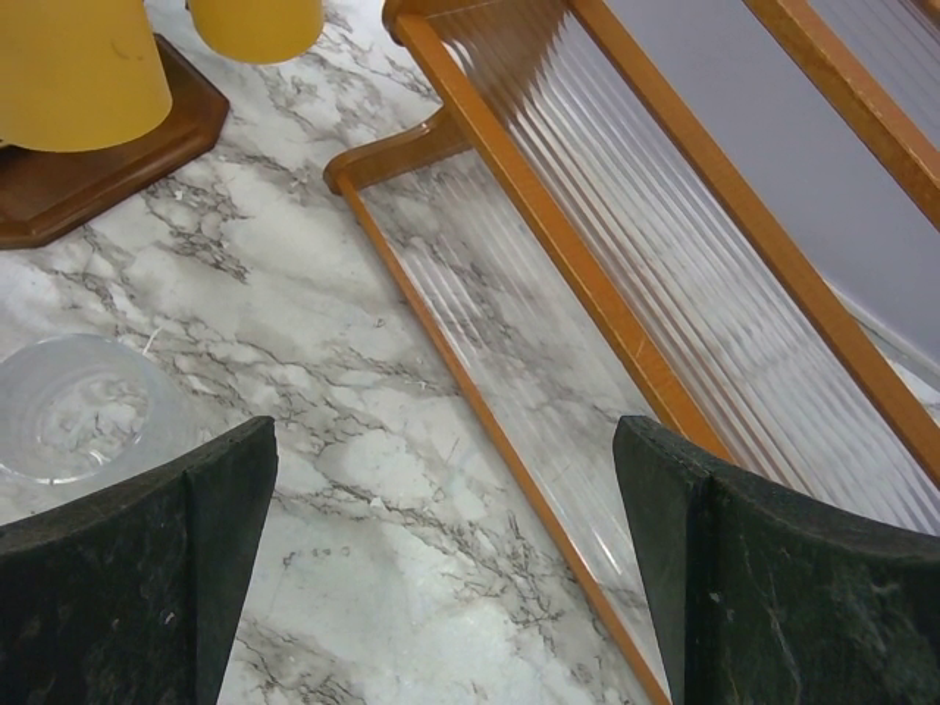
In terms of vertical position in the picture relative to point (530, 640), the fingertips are further up.
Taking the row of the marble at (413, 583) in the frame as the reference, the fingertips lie above it.
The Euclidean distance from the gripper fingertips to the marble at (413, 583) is 269mm.
